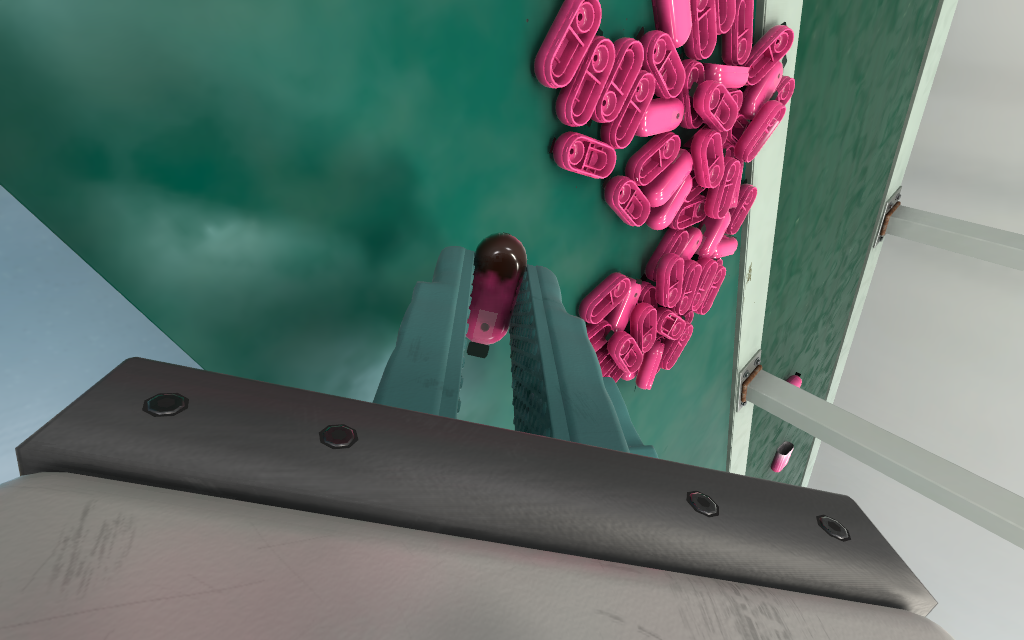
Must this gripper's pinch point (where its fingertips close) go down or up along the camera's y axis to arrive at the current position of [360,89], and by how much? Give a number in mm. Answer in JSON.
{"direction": "up", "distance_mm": 70}

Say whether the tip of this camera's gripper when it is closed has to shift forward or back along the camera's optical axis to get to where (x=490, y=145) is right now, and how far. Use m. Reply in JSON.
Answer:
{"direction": "forward", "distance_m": 0.047}

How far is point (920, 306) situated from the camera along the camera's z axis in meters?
0.980

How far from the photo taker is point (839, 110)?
18.75 inches

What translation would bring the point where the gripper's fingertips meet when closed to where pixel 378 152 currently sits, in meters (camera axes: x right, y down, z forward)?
(-0.044, -0.052, 0.013)

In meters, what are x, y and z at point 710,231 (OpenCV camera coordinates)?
(0.144, -0.064, 0.380)

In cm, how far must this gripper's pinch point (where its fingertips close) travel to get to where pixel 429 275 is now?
6.3

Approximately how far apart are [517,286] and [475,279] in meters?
0.014

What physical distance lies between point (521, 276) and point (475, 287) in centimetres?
1.6

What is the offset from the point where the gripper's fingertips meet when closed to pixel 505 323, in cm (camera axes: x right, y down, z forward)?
(0.5, 1.3, -0.2)

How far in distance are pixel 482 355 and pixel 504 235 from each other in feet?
0.146

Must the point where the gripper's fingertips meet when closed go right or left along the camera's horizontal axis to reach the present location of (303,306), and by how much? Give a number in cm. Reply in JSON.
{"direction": "left", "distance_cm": 7.4}

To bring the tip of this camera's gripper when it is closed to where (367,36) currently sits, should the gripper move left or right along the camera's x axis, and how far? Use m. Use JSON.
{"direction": "left", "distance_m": 0.042}

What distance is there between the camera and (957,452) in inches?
44.64

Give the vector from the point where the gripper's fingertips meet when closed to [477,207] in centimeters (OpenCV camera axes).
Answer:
(-0.9, -4.1, 5.7)

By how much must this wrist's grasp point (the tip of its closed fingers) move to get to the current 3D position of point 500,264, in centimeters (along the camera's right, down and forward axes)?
(0.3, -0.7, -1.3)

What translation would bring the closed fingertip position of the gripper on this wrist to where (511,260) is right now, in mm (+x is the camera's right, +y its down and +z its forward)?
(7, -8, -14)

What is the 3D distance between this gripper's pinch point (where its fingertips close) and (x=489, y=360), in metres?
0.114

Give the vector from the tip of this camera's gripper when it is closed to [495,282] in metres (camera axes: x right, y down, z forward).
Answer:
(0.001, -0.001, -0.011)

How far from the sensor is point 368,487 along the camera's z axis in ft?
0.199
